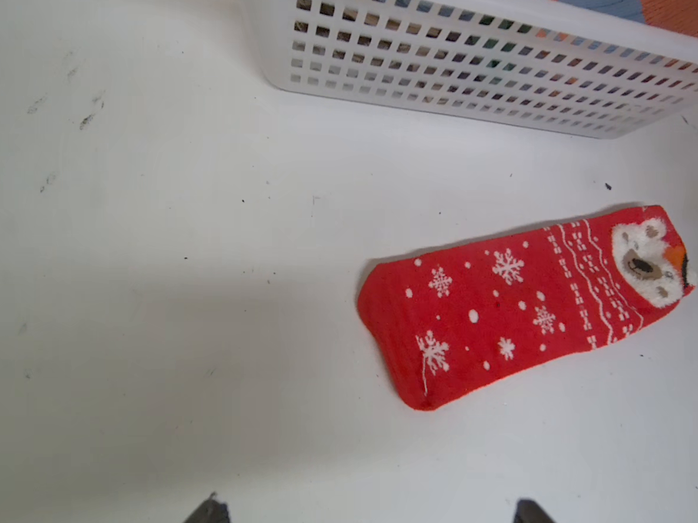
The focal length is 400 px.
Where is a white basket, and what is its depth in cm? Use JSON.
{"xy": [374, 29], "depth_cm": 18.8}
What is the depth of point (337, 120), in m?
0.254
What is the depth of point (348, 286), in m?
0.224
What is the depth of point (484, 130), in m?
0.286
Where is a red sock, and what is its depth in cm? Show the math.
Pixel: (484, 309)
Opposite edges: (505, 237), (550, 359)
Apparent span = sqrt((550 - 505)**2 + (359 - 237)**2) = 130 px
Real span ~ 7.7 cm
Depth = focal length * real span / apparent span = 400 * 7.7 / 130 = 23.7 cm
